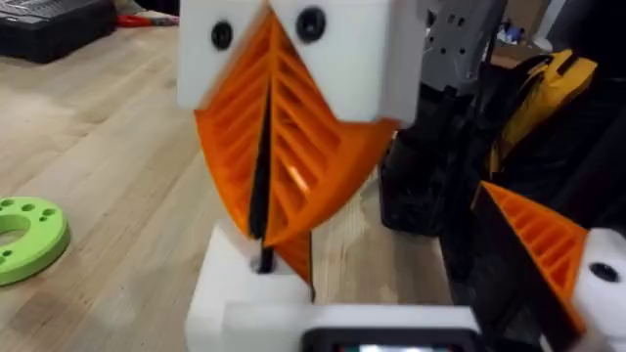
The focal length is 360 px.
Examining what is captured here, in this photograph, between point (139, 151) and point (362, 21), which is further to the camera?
point (139, 151)

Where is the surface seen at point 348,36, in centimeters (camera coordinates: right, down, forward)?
(1.2, -4.6, 11.4)

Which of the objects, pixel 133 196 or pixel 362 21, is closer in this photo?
pixel 362 21

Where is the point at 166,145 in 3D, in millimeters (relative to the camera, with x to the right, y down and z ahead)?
(-188, -45, 466)

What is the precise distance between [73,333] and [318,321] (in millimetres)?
268

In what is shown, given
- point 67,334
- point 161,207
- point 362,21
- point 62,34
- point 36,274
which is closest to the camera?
point 362,21

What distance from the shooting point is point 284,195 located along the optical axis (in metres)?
0.143

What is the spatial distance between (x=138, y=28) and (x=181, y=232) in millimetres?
608

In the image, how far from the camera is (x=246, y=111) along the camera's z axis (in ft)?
0.496

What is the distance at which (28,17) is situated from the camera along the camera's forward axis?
22.03 inches

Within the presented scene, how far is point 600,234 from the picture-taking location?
157mm

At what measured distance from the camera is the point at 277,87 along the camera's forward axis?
14.0 cm

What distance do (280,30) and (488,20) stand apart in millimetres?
284

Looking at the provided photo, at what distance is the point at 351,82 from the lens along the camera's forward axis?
4.56 inches

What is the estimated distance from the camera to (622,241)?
0.500 feet

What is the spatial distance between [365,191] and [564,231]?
1.023ft

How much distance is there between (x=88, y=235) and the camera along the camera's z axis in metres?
0.335

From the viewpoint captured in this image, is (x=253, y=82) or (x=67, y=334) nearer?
(x=253, y=82)

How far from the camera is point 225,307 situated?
9.1cm

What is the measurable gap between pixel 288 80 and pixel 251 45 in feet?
0.079

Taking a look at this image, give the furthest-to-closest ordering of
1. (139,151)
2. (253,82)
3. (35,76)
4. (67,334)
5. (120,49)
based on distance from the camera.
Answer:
1. (120,49)
2. (35,76)
3. (139,151)
4. (67,334)
5. (253,82)

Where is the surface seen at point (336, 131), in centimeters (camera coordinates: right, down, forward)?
(1.0, -1.7, 12.7)

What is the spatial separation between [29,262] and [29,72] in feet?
1.326
